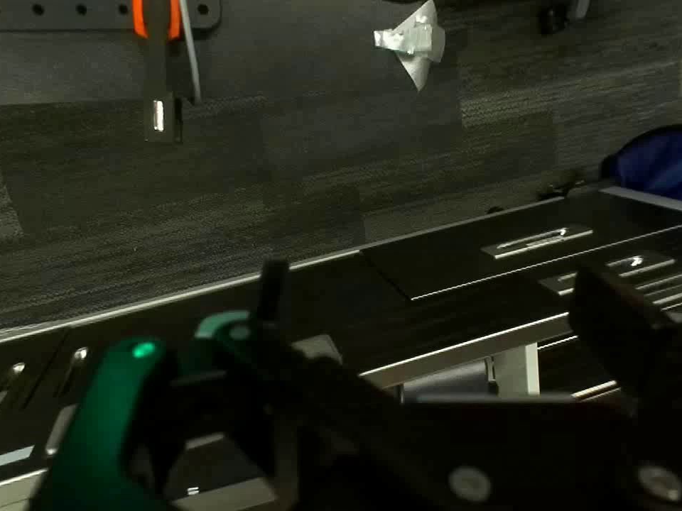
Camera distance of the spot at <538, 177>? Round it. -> roughly 1.3 m
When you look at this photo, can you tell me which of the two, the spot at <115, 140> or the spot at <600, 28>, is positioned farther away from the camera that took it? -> the spot at <600, 28>
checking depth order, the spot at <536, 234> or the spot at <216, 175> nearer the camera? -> the spot at <536, 234>
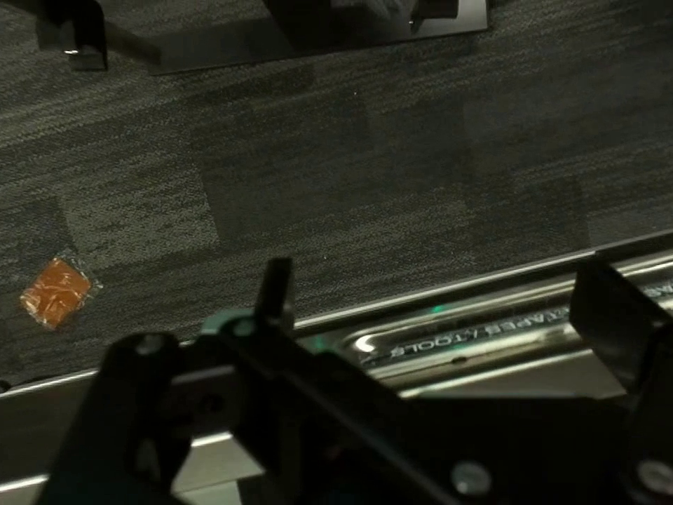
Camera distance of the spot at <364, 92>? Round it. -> roughly 1.0 m
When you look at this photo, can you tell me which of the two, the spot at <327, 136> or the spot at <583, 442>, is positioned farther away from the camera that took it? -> the spot at <327, 136>
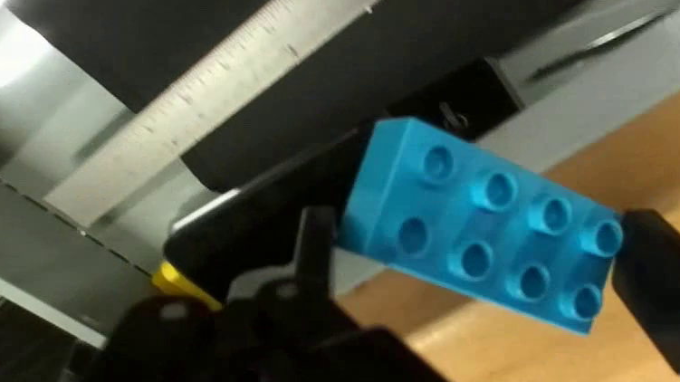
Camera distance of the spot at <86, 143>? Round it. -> roughly 0.3 m
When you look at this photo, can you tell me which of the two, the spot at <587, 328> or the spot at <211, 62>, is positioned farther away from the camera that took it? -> the spot at <211, 62>
